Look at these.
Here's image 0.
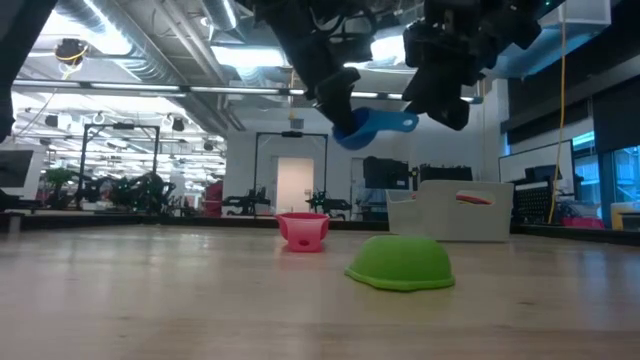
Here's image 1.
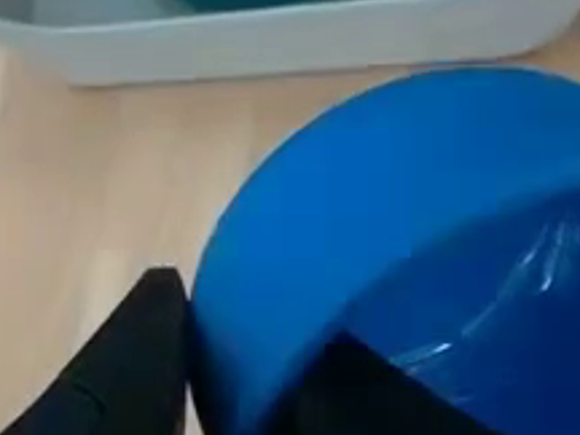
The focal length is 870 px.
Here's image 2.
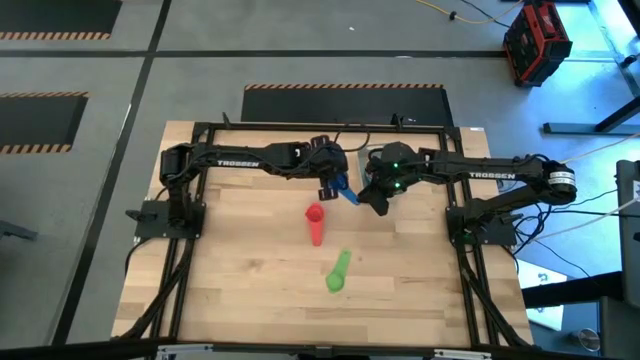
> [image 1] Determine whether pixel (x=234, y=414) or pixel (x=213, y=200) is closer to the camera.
Pixel (x=234, y=414)
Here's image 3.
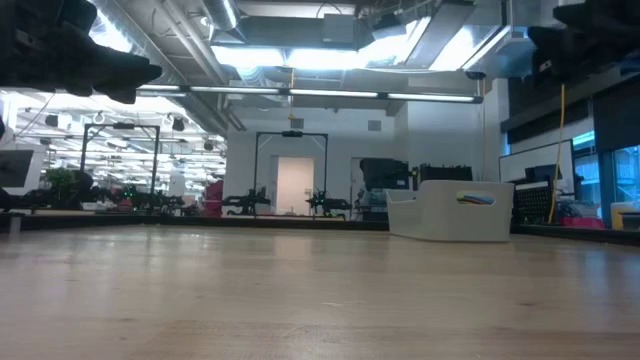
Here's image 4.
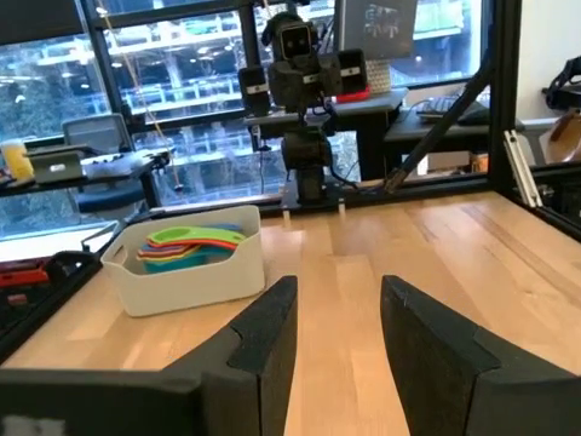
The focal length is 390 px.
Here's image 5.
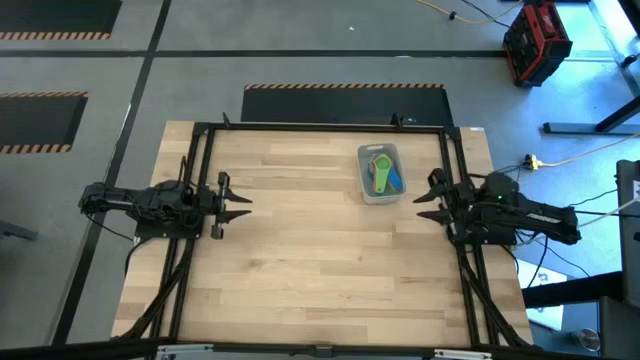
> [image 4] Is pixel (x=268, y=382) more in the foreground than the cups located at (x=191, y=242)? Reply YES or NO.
YES
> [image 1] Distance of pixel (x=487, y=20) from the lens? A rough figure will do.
24cm
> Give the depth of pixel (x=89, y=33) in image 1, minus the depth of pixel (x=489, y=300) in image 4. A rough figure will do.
-18cm
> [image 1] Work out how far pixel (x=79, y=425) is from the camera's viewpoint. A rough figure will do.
7cm
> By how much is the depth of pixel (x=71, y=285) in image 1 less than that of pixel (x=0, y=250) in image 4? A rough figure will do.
321cm
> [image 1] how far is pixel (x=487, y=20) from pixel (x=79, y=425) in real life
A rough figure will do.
20cm
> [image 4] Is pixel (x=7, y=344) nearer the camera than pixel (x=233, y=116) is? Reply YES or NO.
YES
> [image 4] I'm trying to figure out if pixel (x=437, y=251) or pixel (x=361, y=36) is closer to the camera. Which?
Pixel (x=437, y=251)
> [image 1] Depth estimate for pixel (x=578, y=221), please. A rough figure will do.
12cm
